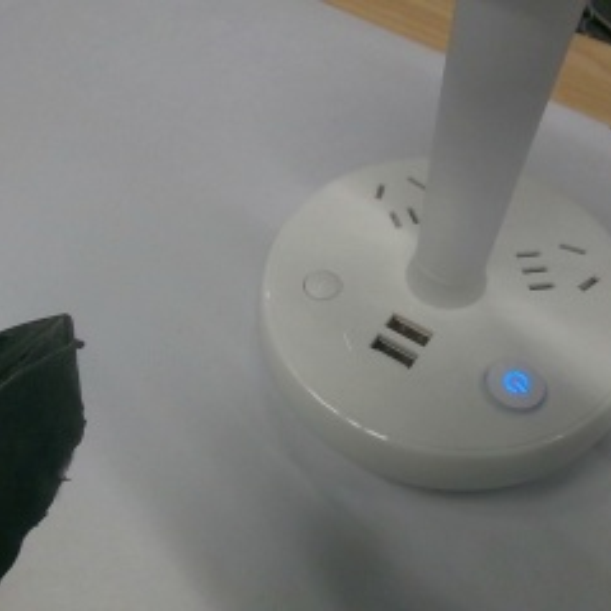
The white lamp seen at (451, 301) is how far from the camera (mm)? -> 162 mm
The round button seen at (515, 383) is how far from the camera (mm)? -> 149 mm
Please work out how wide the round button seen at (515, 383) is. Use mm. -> 15 mm
